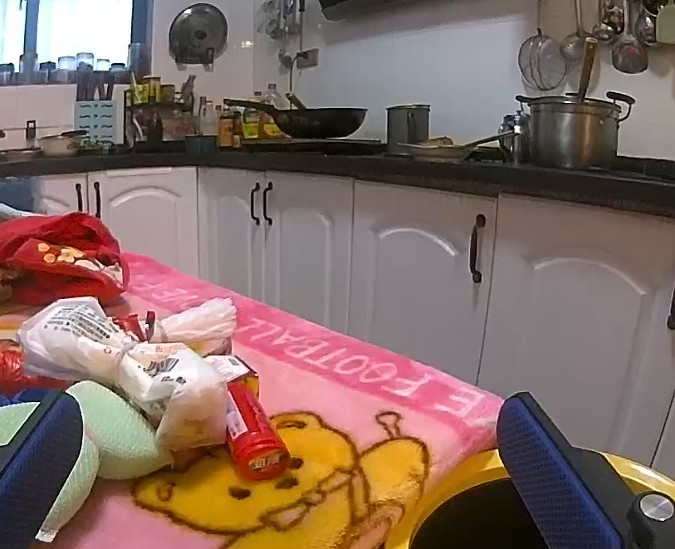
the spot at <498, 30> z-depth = 1.38m.
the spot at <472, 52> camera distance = 1.46m.
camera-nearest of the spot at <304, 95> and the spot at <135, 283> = The spot at <135, 283>.
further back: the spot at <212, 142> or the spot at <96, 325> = The spot at <212, 142>.
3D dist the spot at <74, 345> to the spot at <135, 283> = 0.43m.
